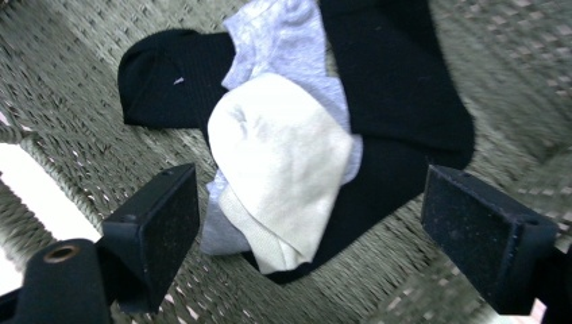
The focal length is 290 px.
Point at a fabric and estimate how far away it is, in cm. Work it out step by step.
Pixel: (281, 145)
Edges: (253, 78), (320, 239)
Apparent span = √((320 − 253)² + (239 − 78)²) = 174 px
True span ≈ 11.0 cm
Depth = focal length × true span ÷ apparent span = 290 × 11.0 ÷ 174 = 18.3 cm
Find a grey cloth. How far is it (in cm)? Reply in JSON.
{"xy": [274, 29], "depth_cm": 19.4}
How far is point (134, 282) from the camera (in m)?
0.066
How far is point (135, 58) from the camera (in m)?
0.215
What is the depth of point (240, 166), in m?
0.178
